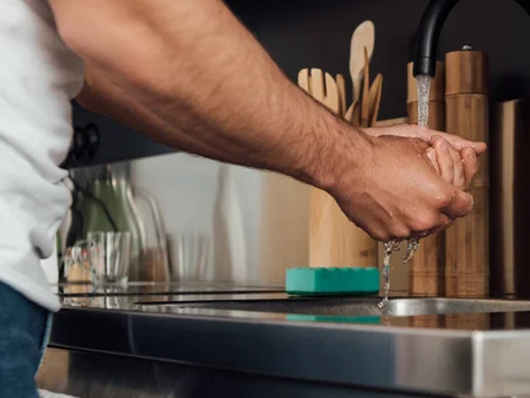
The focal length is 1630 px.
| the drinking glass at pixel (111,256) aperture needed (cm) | 8 |
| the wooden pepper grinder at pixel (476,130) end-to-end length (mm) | 297 |
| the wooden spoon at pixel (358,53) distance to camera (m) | 2.19 |
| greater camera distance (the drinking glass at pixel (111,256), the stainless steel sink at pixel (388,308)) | drinking glass |
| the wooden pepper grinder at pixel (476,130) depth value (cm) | 196 |
